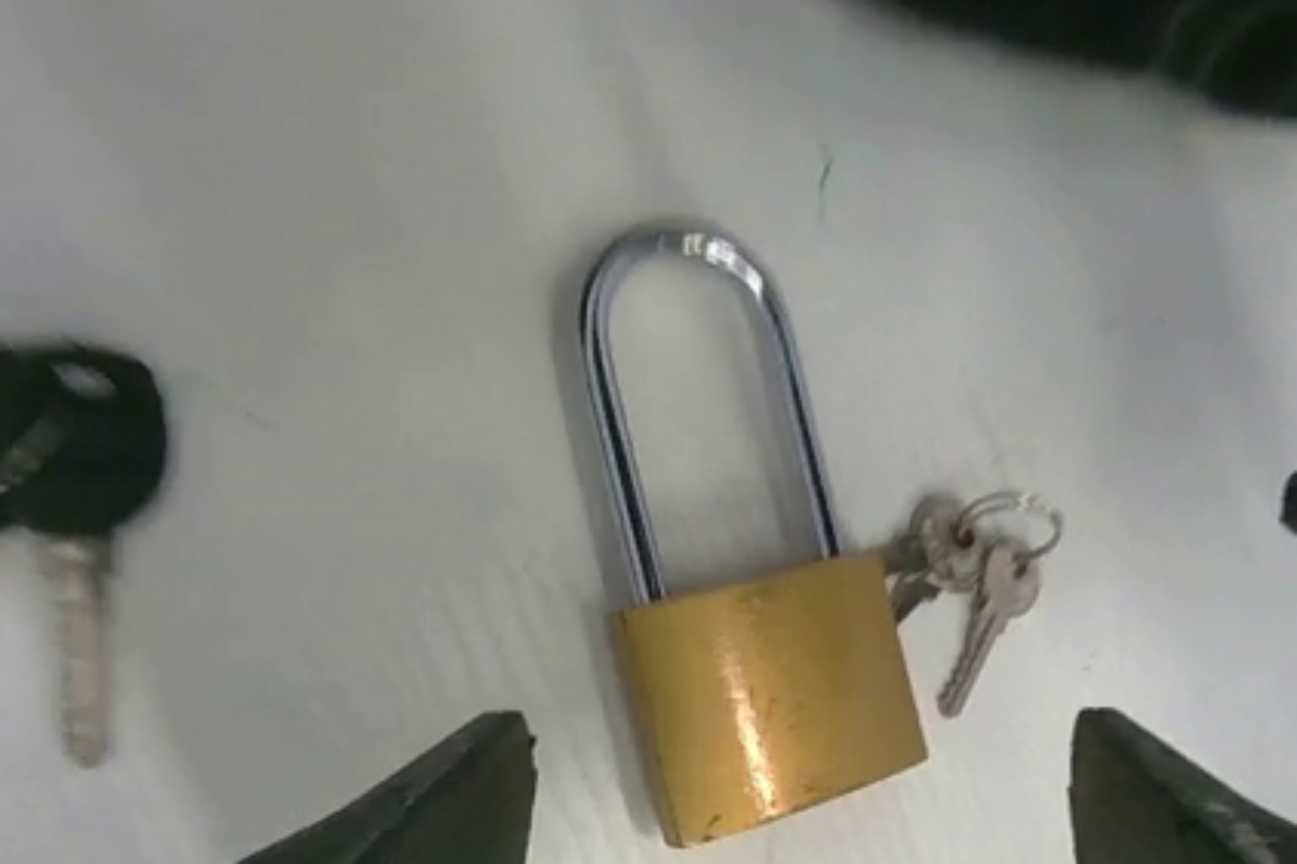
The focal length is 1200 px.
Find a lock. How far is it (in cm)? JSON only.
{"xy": [769, 684], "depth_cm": 22.3}
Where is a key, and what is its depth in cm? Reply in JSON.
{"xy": [1006, 591], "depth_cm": 27.1}
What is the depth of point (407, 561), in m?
0.208
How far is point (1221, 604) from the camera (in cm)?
30.8
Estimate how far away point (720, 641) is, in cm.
22.0
